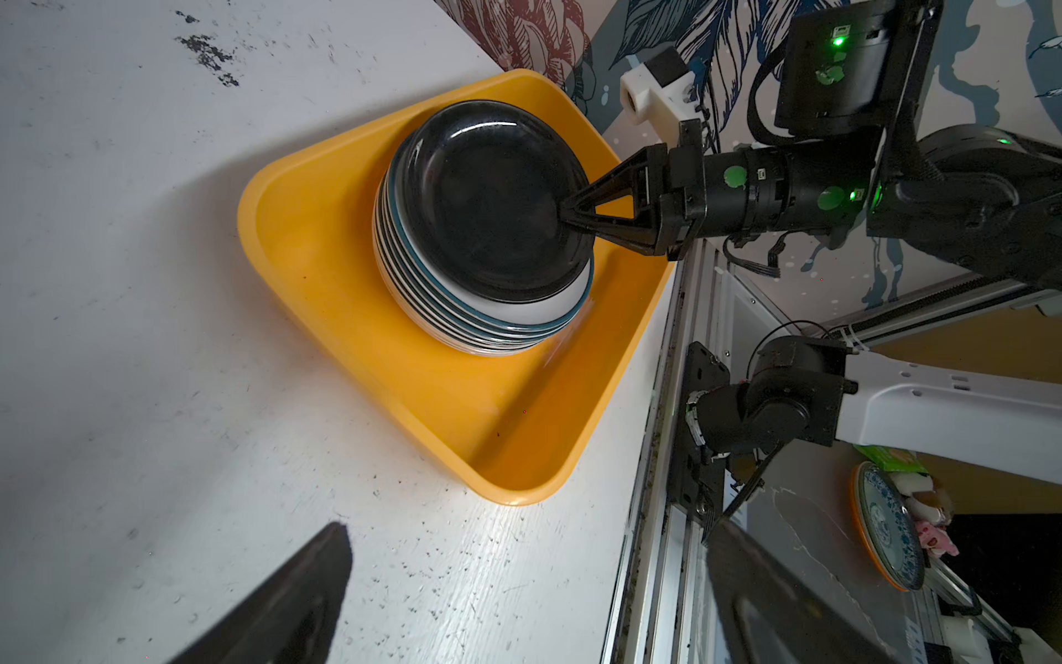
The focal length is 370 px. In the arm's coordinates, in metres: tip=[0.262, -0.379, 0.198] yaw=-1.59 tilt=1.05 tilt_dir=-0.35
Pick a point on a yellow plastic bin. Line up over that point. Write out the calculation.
Yellow plastic bin: pixel (503, 416)
Spot straight below the gripper: (378, 542)
Error right in the image ~ 0.083 m
Error up in the image ~ 0.085 m
Image right, in the arm's axes = (cos(yaw), sin(yaw)) = (cos(-1.59), sin(-1.59)) = (-0.019, -1.000)
Image up, in the arm's axes = (-sin(yaw), cos(yaw)) = (1.000, -0.019)
Move = error right * image right + error up * image up = 0.083 * (-0.019, -1.000) + 0.085 * (1.000, -0.019) = (0.083, -0.085) m
Goal = tip + move = (0.262, -0.379) + (0.083, -0.085) = (0.345, -0.464) m
Length of the move = sqrt(0.083**2 + (-0.085)**2) = 0.119 m
Lined up already (within 0.02 m)? 0.119 >= 0.02, so no
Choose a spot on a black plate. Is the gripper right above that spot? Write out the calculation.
Black plate: pixel (488, 171)
Spot straight below the gripper: (378, 542)
Error right in the image ~ 0.025 m
Error up in the image ~ 0.244 m
Image right, in the arm's axes = (cos(yaw), sin(yaw)) = (cos(-1.59), sin(-1.59)) = (-0.019, -1.000)
Image up, in the arm's axes = (-sin(yaw), cos(yaw)) = (1.000, -0.019)
Move = error right * image right + error up * image up = 0.025 * (-0.019, -1.000) + 0.244 * (1.000, -0.019) = (0.244, -0.030) m
Goal = tip + move = (0.262, -0.379) + (0.244, -0.030) = (0.506, -0.409) m
Length of the move = sqrt(0.244**2 + (-0.030)**2) = 0.246 m
Lined up (within 0.02 m)? 0.246 >= 0.02, so no
